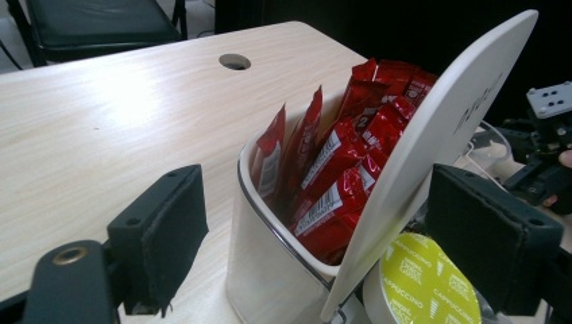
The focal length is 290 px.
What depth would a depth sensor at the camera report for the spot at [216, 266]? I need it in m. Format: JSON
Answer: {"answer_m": 0.232}
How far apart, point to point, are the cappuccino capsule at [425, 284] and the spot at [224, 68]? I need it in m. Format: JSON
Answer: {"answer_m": 0.390}
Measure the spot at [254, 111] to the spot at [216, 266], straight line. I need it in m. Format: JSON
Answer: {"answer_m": 0.209}
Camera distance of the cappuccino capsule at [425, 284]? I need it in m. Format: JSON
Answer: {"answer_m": 0.131}
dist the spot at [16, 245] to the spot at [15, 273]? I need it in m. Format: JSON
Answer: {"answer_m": 0.022}
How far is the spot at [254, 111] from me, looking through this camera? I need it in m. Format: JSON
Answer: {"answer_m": 0.378}
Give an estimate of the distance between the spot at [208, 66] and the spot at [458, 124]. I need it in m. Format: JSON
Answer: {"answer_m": 0.392}
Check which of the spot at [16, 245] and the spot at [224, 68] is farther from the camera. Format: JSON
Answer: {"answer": "spot at [224, 68]"}
